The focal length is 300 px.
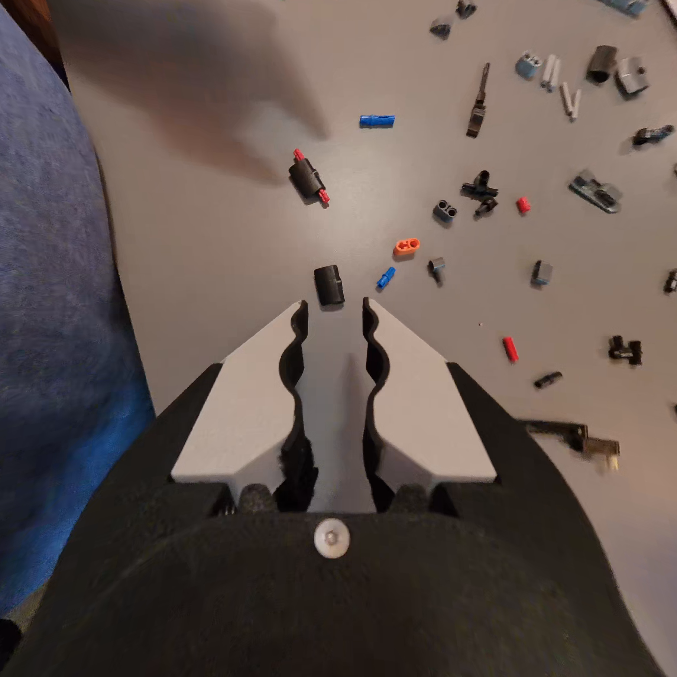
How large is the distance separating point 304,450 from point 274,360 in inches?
3.97

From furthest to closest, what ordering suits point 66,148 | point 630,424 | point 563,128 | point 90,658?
1. point 563,128
2. point 630,424
3. point 66,148
4. point 90,658

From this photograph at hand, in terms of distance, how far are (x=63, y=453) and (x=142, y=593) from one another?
171 mm

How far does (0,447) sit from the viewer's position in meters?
0.13

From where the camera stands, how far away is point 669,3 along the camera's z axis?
228 mm

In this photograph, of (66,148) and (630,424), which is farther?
(630,424)

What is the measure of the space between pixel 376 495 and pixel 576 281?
0.626 feet

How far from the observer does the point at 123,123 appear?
0.20 m

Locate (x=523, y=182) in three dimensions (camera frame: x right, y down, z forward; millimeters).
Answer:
(129, -110, 208)

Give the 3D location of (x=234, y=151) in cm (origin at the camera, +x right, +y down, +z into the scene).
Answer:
(-7.1, -12.7, 19.8)

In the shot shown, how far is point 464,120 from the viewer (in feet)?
0.69

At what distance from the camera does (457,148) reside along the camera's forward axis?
0.21m

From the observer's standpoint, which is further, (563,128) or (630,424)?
(563,128)

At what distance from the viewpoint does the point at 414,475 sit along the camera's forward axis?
67mm

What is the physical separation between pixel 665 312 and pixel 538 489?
0.23 metres

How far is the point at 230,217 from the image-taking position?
193mm

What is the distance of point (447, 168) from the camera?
0.676ft

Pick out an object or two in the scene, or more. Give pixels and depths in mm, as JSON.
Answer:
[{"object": "blue pin", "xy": [386, 277], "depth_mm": 189}, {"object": "orange connector", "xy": [406, 246], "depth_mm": 191}, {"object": "small black connector", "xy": [329, 285], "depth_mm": 184}]
